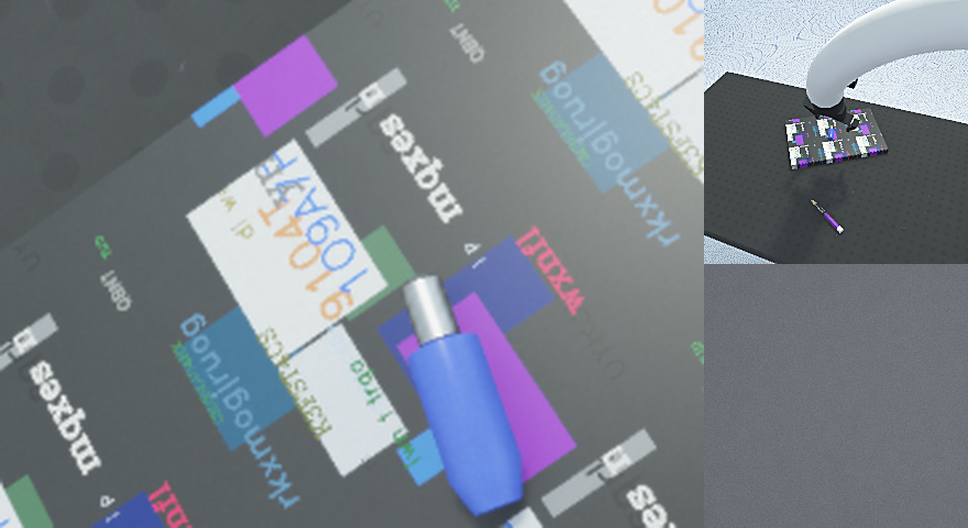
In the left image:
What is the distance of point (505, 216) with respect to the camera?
19.4cm

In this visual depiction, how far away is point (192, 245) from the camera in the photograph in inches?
8.51

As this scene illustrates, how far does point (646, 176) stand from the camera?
0.186m

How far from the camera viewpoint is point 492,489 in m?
0.172

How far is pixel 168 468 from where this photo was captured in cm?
20.8

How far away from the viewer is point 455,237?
19.7 centimetres

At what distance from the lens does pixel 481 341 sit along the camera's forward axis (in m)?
0.191
